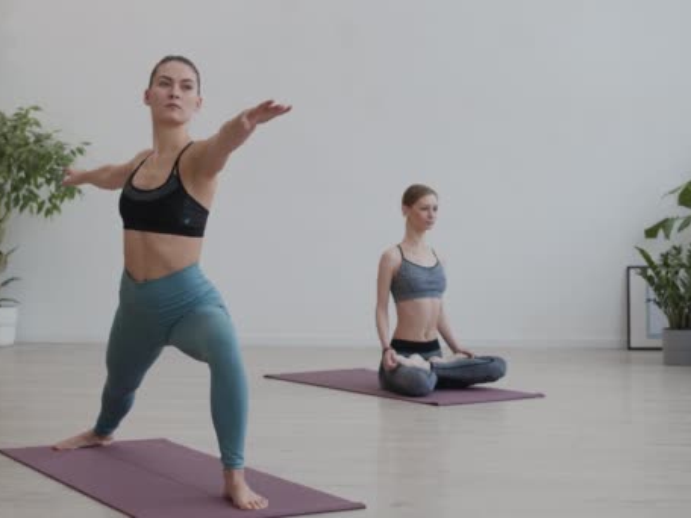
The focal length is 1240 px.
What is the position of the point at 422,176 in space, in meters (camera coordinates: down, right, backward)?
(-0.53, 0.49, -7.95)

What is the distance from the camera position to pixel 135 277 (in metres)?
3.41

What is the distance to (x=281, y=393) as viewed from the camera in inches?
216

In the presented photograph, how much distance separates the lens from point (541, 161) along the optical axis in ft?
26.0

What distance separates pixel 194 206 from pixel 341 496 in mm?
861

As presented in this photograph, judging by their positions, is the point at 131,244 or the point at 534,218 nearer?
the point at 131,244

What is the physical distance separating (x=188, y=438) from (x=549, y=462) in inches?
47.8

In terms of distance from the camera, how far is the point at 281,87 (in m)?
7.96

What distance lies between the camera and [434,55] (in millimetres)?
7950

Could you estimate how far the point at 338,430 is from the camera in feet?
14.4

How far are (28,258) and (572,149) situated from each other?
11.7ft

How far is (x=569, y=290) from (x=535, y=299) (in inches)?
8.7

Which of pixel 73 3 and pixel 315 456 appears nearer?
pixel 315 456

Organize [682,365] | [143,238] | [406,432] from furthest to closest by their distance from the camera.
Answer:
[682,365], [406,432], [143,238]

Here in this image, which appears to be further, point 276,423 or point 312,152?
point 312,152

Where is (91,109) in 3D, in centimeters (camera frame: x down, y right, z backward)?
(-96, -163, -794)

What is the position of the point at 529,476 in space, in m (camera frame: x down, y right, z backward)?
(0.62, 0.52, -3.53)

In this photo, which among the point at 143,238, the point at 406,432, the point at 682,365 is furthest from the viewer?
the point at 682,365

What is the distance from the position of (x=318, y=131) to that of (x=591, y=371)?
8.17 feet

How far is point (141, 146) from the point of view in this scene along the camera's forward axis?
7.92 m

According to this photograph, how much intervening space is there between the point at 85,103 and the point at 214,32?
37.2 inches

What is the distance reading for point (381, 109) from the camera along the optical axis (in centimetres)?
796

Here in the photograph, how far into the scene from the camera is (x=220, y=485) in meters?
3.33
